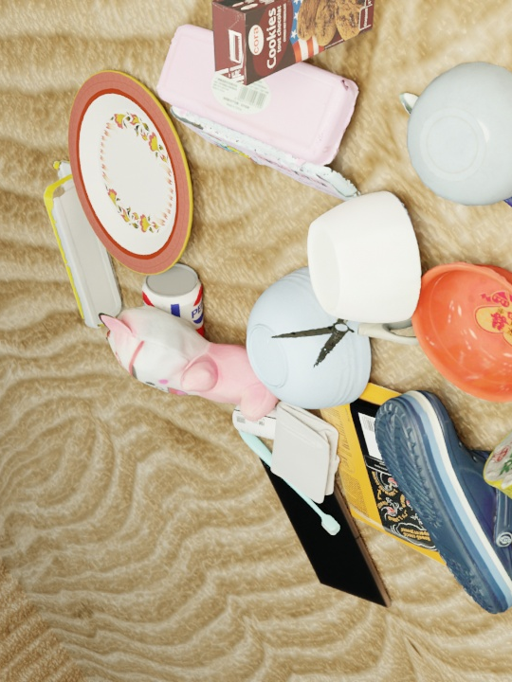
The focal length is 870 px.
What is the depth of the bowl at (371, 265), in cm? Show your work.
Edges: (371, 192), (371, 323)
Physical size: about 11.2 cm
Apparent size = 323 - 192 = 131 px
Depth = focal length * physical size / apparent size = 870 * 11.2 / 131 = 74.4 cm
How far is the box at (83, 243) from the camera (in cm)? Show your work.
Edges: (55, 162), (105, 313)
Physical size: about 20.9 cm
Apparent size = sqrt((105 - 55)^2 + (313 - 162)^2) = 159 px
Depth = focal length * physical size / apparent size = 870 * 20.9 / 159 = 114.4 cm
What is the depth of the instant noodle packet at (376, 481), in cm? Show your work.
Edges: (374, 383), (419, 552)
Physical size: about 18.9 cm
Apparent size = sqrt((419 - 374)^2 + (552 - 383)^2) = 175 px
Depth = focal length * physical size / apparent size = 870 * 18.9 / 175 = 94.0 cm
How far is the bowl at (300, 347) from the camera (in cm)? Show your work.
Edges: (260, 295), (353, 401)
Physical size: about 14.3 cm
Apparent size = sqrt((353 - 260)^2 + (401 - 295)^2) = 141 px
Depth = focal length * physical size / apparent size = 870 * 14.3 / 141 = 88.2 cm
